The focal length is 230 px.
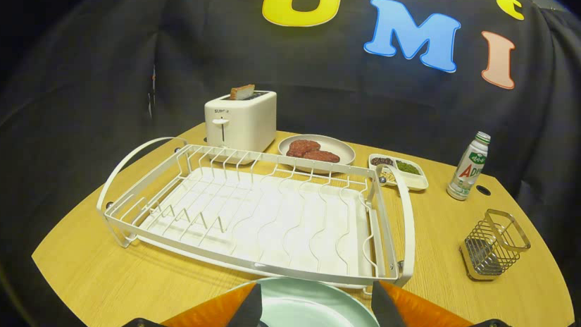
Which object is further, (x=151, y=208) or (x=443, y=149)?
(x=443, y=149)

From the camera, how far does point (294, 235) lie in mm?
354

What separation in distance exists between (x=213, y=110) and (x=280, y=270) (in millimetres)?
417

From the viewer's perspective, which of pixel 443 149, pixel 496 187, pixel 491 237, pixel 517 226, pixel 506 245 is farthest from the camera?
pixel 443 149

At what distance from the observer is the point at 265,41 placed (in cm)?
77.6

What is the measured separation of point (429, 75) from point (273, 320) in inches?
37.39

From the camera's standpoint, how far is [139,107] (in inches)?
33.72

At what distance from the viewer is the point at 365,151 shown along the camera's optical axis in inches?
28.45

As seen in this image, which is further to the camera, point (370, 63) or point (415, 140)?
point (415, 140)

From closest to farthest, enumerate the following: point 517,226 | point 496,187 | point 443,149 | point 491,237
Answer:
point 517,226
point 491,237
point 496,187
point 443,149

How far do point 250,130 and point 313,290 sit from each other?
40.5cm

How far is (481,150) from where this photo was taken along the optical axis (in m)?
0.420

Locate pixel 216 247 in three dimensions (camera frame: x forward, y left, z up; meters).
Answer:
(0.322, 0.119, -0.143)

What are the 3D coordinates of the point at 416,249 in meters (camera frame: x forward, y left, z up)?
(0.322, -0.212, -0.162)

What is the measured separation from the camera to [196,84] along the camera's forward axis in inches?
35.07

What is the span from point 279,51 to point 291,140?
1.422 feet

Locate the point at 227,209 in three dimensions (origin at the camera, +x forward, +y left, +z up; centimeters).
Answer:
(40.7, 11.7, -9.3)

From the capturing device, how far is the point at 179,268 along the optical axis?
0.907 ft

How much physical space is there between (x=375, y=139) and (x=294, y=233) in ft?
2.127

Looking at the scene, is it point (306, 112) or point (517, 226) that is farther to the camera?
point (306, 112)

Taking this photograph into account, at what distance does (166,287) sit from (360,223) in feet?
1.127

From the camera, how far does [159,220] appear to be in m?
0.367

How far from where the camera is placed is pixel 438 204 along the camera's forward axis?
18.27 inches
